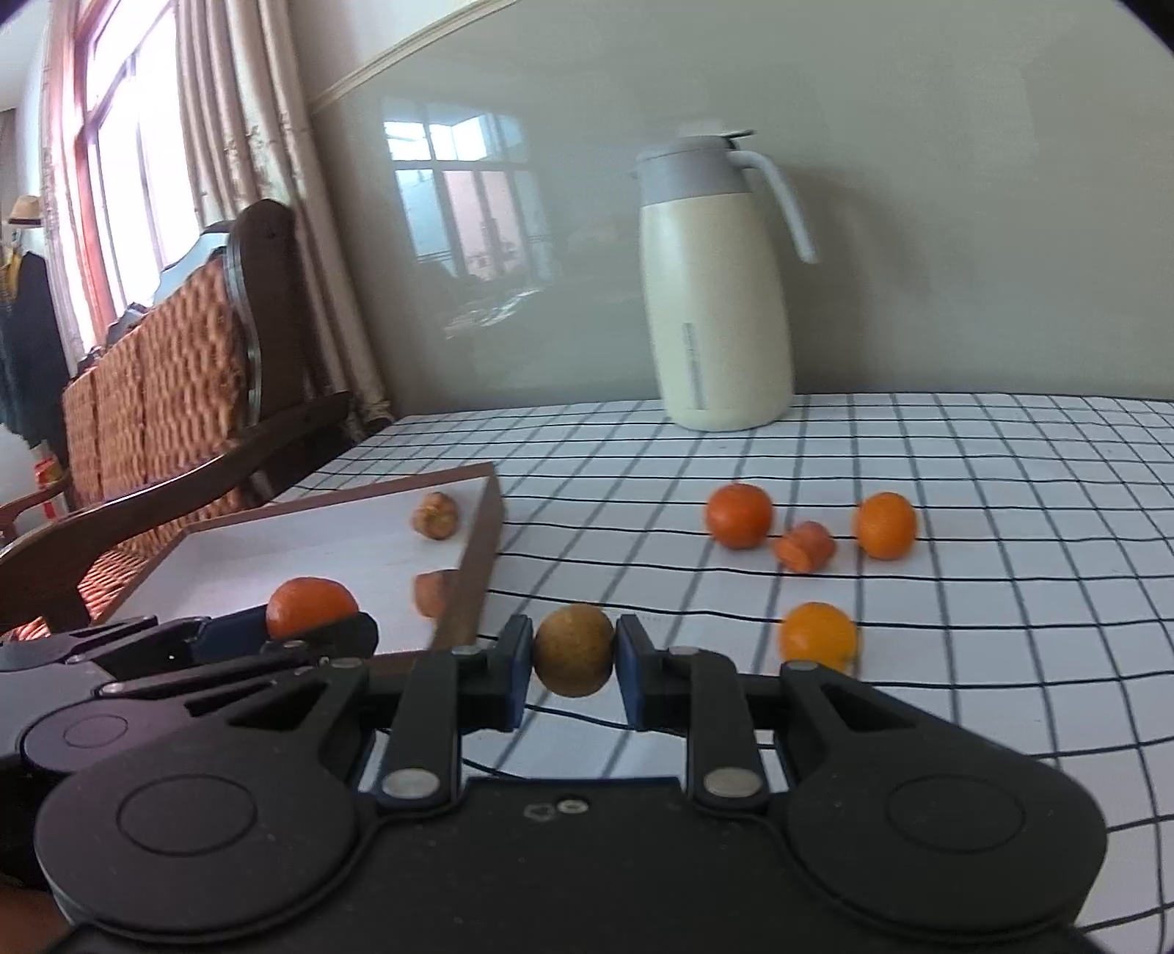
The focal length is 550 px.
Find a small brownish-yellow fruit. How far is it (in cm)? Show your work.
Location: (438, 514)
Edge pixels: (427, 536), (447, 495)
Size in pixels = √((447 - 427)² + (536 - 495)²) = 46 px
Actual size ≈ 3.4 cm
Distance = focal length · actual size / size in pixels = 550 · 3.4 / 46 = 40.7 cm
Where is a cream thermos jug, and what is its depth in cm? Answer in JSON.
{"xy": [706, 253], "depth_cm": 42.3}
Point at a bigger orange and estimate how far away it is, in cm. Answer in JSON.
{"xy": [303, 604], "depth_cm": 18.9}
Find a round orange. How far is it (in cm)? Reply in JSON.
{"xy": [886, 518], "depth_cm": 26.6}
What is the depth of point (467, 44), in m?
0.518
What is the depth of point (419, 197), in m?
0.655
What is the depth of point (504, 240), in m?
0.637
